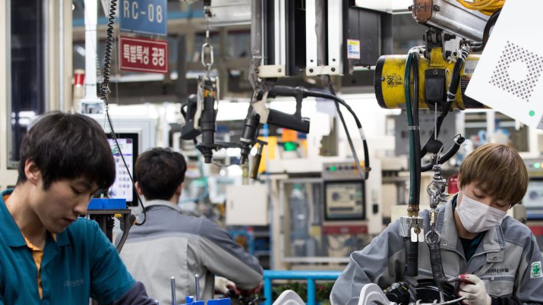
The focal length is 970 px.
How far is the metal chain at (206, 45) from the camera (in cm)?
441.6
